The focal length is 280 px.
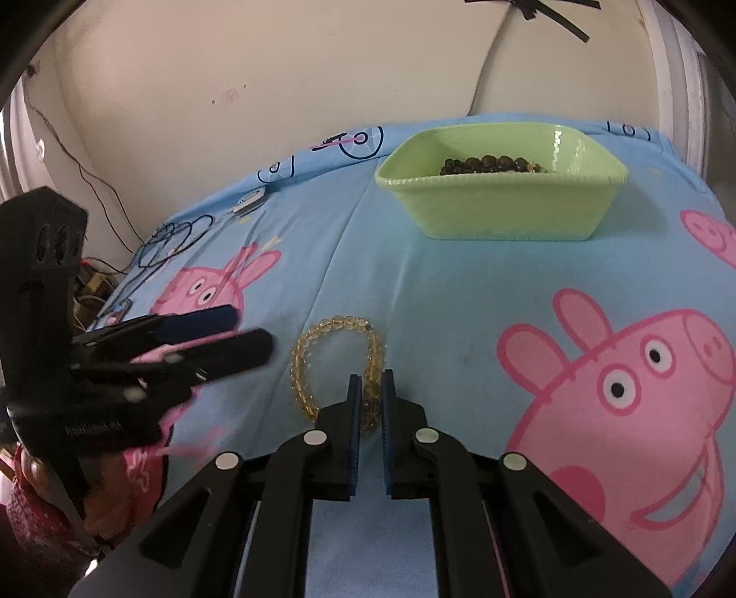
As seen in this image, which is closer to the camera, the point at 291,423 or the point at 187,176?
the point at 291,423

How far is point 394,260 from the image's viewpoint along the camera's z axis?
0.192 m

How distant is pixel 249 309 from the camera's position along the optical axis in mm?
211

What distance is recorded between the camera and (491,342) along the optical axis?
12.6 cm

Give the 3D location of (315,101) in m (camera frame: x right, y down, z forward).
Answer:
(-0.084, -0.335, 0.351)

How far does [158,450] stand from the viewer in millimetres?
140

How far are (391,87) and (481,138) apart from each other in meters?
0.190

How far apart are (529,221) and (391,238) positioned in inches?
4.09

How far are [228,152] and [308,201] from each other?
276 mm

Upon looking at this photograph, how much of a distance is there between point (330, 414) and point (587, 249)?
18.0cm

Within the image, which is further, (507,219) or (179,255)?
(179,255)

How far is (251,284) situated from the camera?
237 millimetres

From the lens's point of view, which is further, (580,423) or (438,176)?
(438,176)

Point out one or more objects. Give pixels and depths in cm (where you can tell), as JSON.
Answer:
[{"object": "yellow bead bracelet", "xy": [338, 363]}, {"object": "green bowl", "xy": [501, 203], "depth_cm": 14.3}, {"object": "blue Peppa Pig cloth", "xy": [460, 299], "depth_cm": 15.0}]

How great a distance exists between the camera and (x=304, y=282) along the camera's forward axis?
20.9 centimetres

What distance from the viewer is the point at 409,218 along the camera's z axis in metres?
0.226

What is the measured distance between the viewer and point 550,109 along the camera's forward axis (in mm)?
274

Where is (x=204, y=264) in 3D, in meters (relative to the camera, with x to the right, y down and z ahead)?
(-0.214, -0.064, 0.323)
